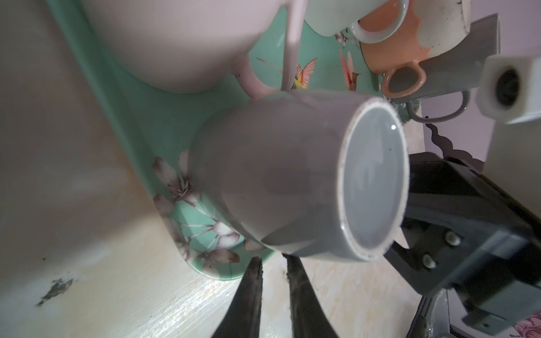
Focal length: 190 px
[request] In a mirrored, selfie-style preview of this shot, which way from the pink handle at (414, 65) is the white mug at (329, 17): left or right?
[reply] right
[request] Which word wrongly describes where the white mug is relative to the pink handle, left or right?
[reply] right
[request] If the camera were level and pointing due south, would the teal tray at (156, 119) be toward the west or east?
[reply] east
